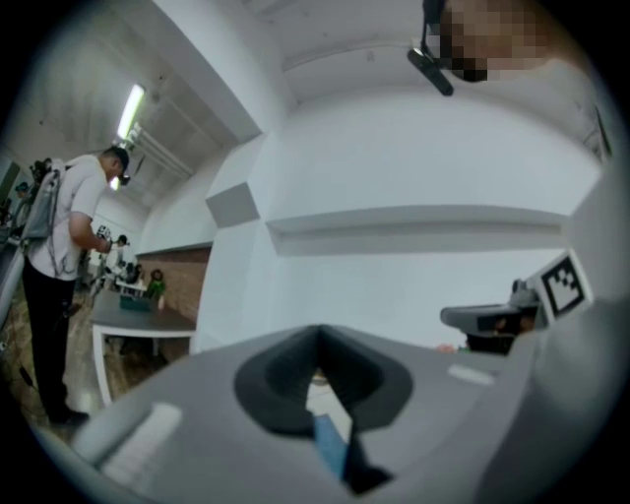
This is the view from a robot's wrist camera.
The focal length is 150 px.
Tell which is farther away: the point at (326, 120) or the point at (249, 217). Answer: point at (326, 120)
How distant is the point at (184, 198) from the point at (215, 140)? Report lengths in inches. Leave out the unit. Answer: 38.7
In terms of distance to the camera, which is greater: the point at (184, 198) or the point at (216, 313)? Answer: point at (184, 198)
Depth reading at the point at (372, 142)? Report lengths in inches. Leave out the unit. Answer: 27.5
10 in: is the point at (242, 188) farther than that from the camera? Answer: Yes.
